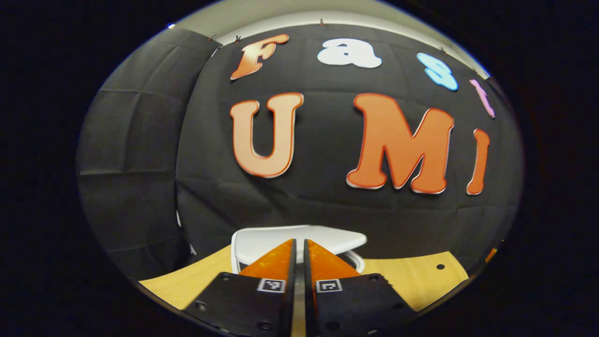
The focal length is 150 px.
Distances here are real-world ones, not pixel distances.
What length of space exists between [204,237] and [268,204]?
500 mm

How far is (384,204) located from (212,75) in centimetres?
100.8

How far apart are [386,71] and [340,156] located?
41.2 centimetres

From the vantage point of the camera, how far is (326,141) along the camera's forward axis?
1.453 ft

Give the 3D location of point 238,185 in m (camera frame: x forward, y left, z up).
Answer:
(0.578, 0.249, -0.063)

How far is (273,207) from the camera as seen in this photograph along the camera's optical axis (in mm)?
565

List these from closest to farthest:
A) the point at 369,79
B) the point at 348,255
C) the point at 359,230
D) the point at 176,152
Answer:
the point at 348,255
the point at 369,79
the point at 359,230
the point at 176,152

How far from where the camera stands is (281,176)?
1.672ft

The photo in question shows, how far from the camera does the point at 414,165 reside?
1.199ft

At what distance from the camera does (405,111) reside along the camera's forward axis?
35.5cm

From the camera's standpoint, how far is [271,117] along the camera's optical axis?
48.6cm

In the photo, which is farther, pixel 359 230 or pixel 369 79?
pixel 359 230

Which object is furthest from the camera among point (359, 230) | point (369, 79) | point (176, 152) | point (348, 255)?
point (176, 152)

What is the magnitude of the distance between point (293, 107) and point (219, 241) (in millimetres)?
817

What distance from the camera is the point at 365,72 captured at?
37.3 cm

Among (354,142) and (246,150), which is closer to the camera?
(354,142)

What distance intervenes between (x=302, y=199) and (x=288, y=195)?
5.1 centimetres

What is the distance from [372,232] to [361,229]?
0.157ft

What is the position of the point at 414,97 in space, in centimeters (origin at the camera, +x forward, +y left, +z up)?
(33.3, -39.5, 29.0)

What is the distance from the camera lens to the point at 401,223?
418 millimetres

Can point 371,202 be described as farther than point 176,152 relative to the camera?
No

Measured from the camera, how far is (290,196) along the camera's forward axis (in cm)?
51.7

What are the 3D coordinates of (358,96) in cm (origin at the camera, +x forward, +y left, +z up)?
(39.3, -18.8, 27.5)
